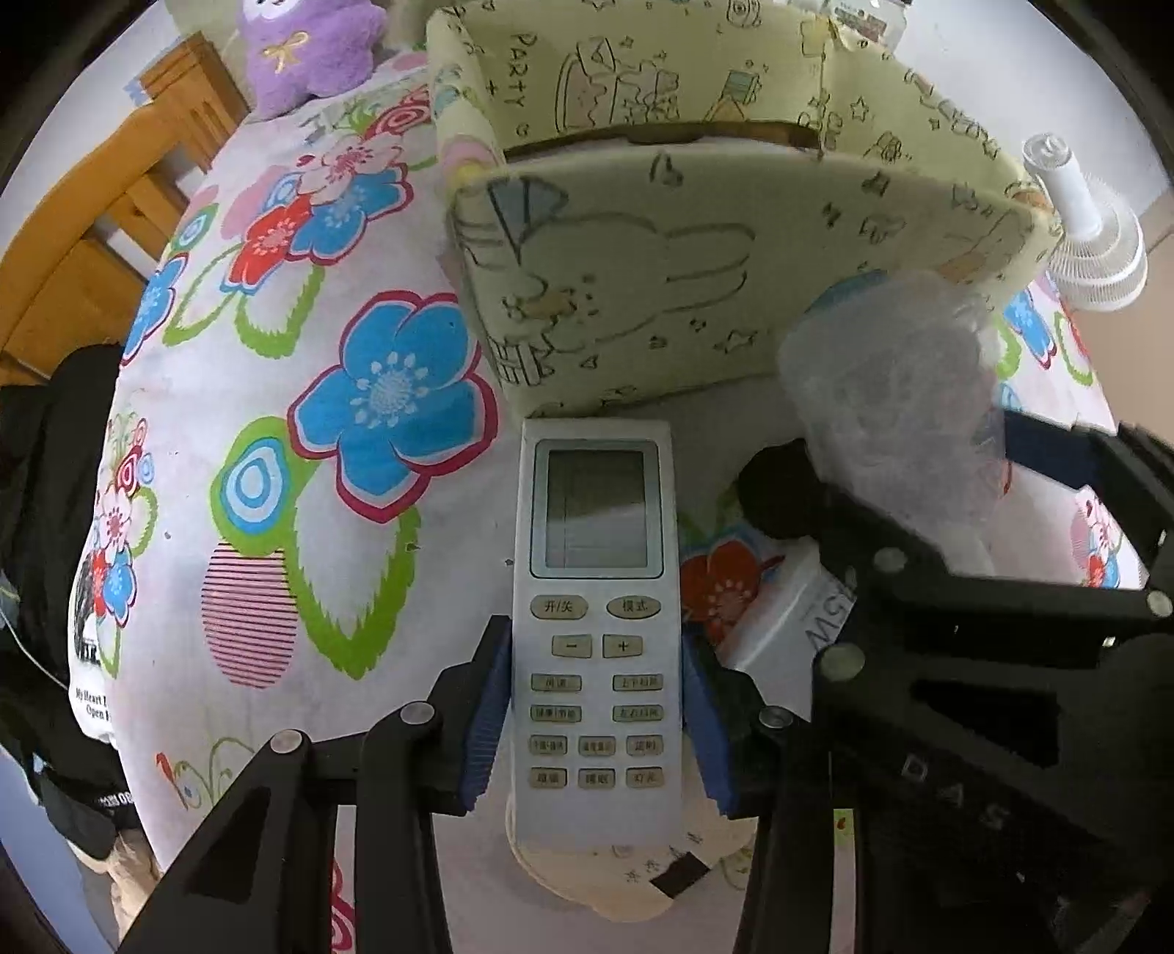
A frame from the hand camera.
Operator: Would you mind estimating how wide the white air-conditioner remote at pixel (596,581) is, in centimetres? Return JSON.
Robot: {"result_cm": 4.0}
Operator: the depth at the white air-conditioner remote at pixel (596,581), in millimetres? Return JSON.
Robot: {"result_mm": 106}
